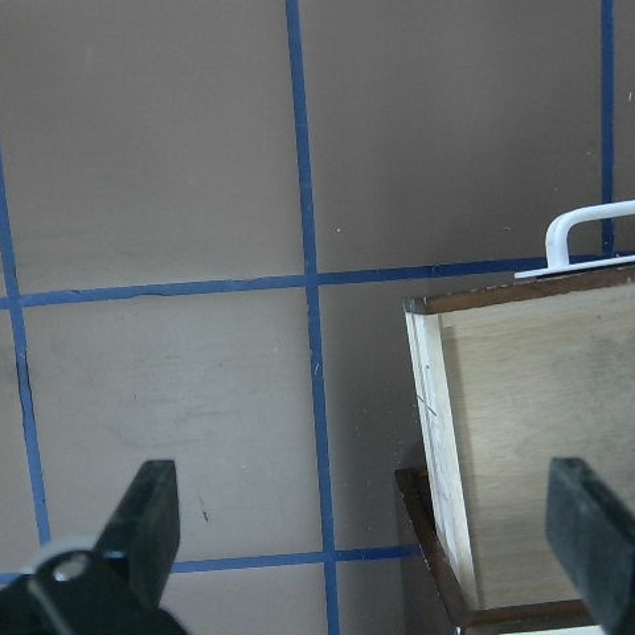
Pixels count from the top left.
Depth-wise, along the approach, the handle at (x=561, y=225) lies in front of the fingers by 21 centimeters.
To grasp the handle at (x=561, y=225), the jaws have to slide right.
